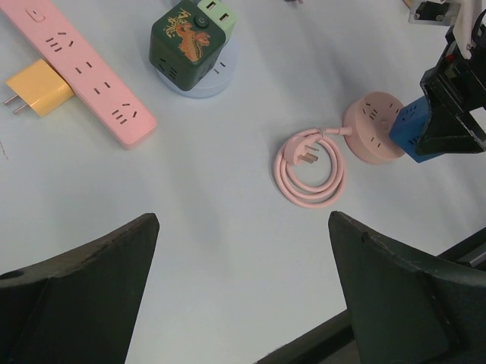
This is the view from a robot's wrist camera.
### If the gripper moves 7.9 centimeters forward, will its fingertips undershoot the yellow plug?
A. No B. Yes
B.

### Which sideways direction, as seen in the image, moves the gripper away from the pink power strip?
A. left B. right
B.

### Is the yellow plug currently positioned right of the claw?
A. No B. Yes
A.

